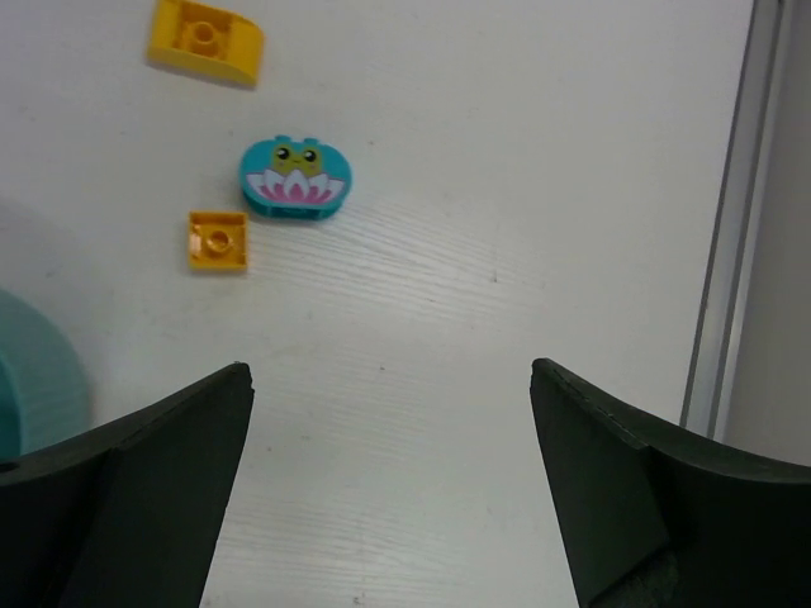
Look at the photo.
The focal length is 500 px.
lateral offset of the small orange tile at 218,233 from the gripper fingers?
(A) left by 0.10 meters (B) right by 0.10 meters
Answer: (A)
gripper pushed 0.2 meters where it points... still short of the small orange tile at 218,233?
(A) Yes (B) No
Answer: (B)
